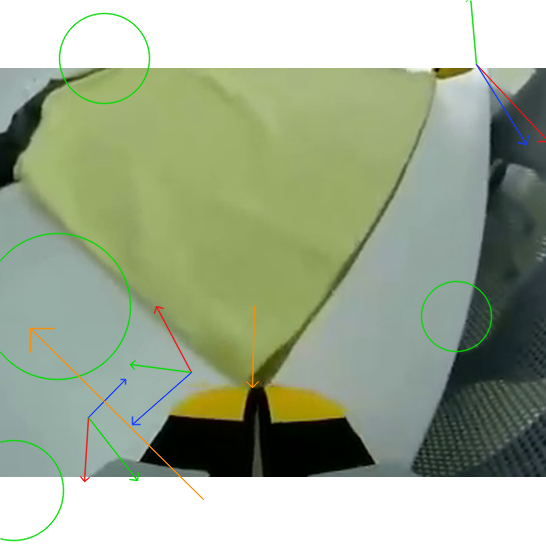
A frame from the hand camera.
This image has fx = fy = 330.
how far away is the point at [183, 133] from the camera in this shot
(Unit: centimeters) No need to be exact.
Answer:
22
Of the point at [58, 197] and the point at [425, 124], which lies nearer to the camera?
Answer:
point at [58, 197]
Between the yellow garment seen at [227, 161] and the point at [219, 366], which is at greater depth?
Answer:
yellow garment seen at [227, 161]
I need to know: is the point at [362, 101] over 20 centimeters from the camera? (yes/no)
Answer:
yes
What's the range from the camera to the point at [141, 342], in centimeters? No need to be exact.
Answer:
14
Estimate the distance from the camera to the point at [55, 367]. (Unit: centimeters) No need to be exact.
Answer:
13
